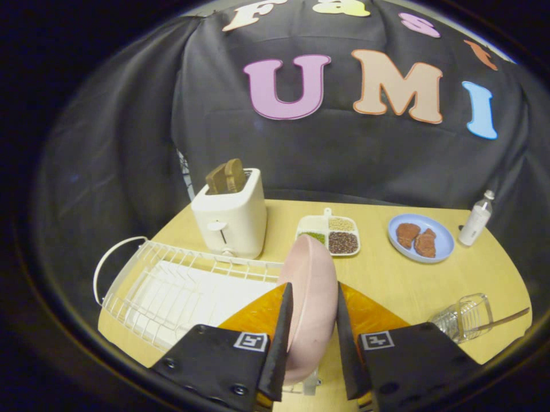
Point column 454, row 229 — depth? Its depth is about 401 mm.
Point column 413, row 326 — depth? Its depth is about 49 mm.
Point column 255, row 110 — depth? Its depth is about 621 mm.
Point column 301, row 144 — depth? Its depth is about 653 mm.
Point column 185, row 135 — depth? Its depth is about 728 mm.
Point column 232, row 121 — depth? Its depth is about 659 mm.
